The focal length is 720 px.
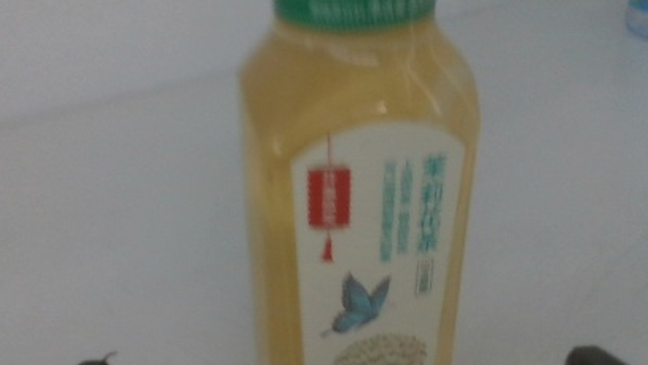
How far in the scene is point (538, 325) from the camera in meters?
0.300

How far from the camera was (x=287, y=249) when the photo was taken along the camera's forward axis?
0.583ft

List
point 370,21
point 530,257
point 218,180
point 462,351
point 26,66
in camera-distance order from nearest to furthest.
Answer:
point 370,21 < point 462,351 < point 530,257 < point 218,180 < point 26,66

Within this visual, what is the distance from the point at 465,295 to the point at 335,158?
0.177 m

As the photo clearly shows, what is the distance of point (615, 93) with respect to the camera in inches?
20.28

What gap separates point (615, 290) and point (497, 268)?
5.1cm

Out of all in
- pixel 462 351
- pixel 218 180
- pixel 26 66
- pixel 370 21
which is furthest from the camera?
pixel 26 66

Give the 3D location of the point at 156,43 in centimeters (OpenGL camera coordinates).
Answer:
(-11.8, 9.8, -51.7)

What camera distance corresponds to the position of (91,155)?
1.470ft

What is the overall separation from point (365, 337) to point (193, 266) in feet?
0.547

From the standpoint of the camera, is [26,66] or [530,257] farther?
[26,66]

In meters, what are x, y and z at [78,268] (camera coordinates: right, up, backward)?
(-0.117, -0.041, -0.341)

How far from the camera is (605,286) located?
322 millimetres

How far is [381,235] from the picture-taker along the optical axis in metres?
0.176

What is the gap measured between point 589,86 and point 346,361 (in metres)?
0.396

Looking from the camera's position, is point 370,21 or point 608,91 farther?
point 608,91

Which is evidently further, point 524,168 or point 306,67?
point 524,168

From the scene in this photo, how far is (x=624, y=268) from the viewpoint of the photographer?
33.4 centimetres

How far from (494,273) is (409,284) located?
15.7cm

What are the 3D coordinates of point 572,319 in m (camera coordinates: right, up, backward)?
(0.105, -0.058, -0.304)

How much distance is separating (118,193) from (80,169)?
41 mm

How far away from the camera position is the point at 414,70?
7.27 inches

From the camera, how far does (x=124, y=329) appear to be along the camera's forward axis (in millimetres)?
302
